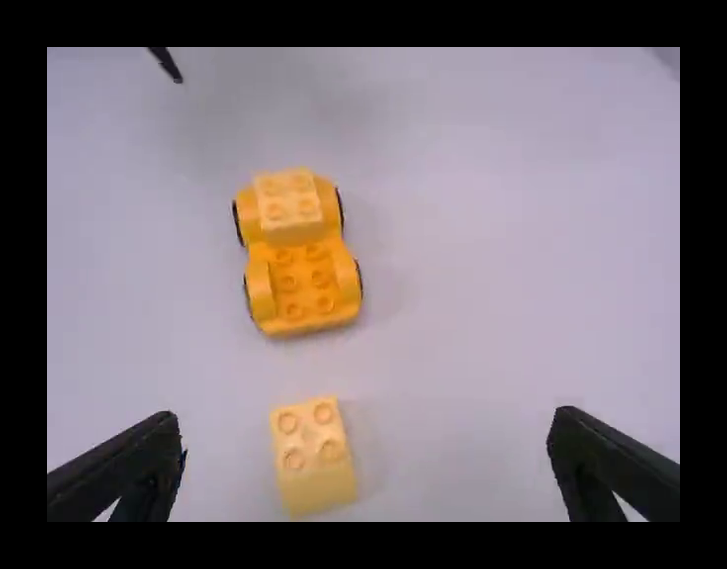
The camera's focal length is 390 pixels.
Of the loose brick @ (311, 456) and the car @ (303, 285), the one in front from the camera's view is the loose brick.
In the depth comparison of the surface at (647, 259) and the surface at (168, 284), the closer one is the surface at (168, 284).
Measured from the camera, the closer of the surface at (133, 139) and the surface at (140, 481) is the surface at (140, 481).
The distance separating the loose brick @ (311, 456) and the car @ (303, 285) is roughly 8 cm.
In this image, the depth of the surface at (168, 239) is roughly 23 cm.
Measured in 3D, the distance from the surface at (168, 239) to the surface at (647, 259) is 30 cm.
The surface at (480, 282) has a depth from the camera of 23 cm.
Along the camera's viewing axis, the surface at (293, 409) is 18 cm out.
